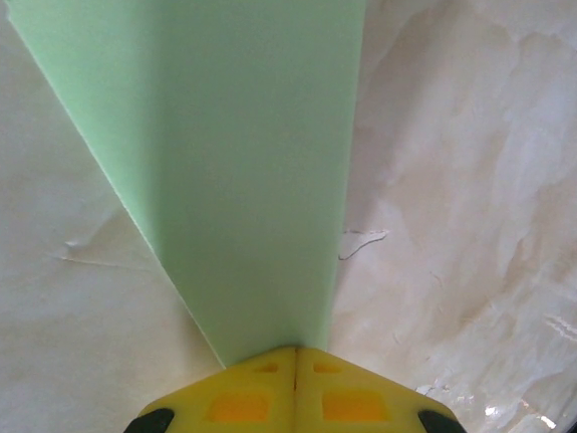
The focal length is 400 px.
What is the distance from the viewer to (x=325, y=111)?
7.4 cm

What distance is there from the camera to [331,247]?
87 mm

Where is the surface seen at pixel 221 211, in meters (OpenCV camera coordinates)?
(-0.012, -0.001, 0.070)

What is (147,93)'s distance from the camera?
57 mm

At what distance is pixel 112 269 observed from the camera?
65mm

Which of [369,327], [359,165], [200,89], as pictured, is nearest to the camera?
[200,89]

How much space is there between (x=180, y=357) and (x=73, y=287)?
0.083 feet

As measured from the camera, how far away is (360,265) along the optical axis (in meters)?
0.094

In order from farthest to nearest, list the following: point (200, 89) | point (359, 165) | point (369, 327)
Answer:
point (369, 327)
point (359, 165)
point (200, 89)

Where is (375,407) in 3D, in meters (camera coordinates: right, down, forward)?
(0.016, 0.034, 0.069)

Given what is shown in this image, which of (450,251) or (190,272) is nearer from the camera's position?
(190,272)

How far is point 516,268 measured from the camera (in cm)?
13.4

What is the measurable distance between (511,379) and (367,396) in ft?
0.427

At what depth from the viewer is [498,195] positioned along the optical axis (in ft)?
0.373

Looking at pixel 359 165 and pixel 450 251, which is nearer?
pixel 359 165

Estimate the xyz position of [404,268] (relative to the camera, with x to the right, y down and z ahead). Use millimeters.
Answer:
(31, 14, 103)

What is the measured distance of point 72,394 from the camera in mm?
68

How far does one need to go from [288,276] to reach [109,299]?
0.034m

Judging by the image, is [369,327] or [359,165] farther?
[369,327]

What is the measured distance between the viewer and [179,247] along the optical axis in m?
0.068

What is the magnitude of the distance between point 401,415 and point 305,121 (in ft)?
0.172

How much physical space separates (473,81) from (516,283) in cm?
8.1
